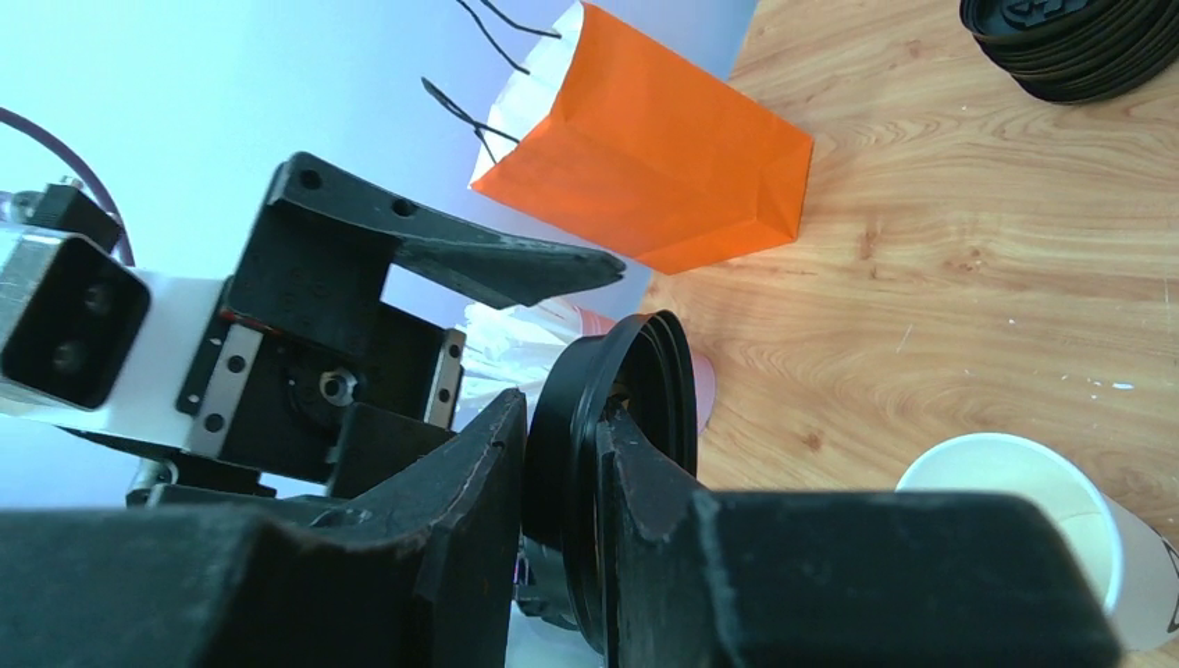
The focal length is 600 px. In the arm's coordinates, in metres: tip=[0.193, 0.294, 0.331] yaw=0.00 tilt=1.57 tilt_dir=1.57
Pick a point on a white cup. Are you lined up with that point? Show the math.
White cup: at (985, 462)
Where the gripper would land if lowered vertically: (1147, 598)
Error right in the picture ≈ -0.002 m
Error up in the picture ≈ 0.044 m
Picture right, in the arm's axes = (cos(yaw), sin(yaw)) = (cos(0.00), sin(0.00)) = (1.000, 0.000)
Picture up, in the arm's axes = (-sin(yaw), cos(yaw)) = (0.000, 1.000)
Move = error right × picture right + error up × picture up = -0.002 × (1.000, 0.000) + 0.044 × (0.000, 1.000) = (-0.002, 0.044) m
Target = tip + move = (0.193, 0.294) + (-0.002, 0.044) = (0.191, 0.338) m
Length of the move = √((-0.002)² + 0.044²) = 0.044 m
Lined up (within 0.02 m)? 0.044 ≥ 0.02, so no
